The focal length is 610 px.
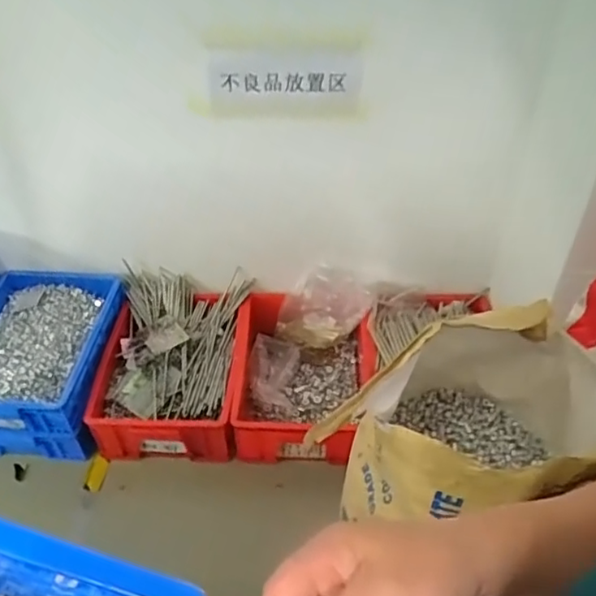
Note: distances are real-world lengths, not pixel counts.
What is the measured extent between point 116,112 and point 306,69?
0.460 metres

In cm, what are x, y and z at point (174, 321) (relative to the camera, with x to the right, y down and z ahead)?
(-31.1, 5.8, 153.3)

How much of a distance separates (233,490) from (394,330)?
527 millimetres

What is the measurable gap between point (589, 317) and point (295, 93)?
2.562 feet

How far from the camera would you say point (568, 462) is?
71.9cm

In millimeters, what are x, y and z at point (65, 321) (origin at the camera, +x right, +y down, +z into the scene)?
(-587, 58, 1531)

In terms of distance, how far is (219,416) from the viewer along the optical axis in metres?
1.326

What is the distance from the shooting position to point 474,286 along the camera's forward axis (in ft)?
6.793

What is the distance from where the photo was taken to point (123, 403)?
4.502 feet

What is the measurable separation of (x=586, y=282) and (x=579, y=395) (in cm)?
25.7

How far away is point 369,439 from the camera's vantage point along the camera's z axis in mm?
987

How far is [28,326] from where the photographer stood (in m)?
1.496

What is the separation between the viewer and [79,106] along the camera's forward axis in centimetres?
138.6

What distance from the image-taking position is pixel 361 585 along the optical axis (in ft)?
0.981

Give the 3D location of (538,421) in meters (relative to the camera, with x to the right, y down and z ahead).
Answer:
(0.392, 0.202, 0.989)

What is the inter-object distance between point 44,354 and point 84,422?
22.4 centimetres

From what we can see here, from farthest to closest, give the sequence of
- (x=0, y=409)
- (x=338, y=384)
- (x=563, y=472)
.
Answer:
(x=338, y=384)
(x=0, y=409)
(x=563, y=472)

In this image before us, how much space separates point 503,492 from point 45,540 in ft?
1.807

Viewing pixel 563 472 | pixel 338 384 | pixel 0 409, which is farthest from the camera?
pixel 338 384

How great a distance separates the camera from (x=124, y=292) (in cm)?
160.9

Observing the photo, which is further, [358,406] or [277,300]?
[277,300]

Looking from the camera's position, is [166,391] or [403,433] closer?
[403,433]

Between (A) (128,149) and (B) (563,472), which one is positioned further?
(A) (128,149)
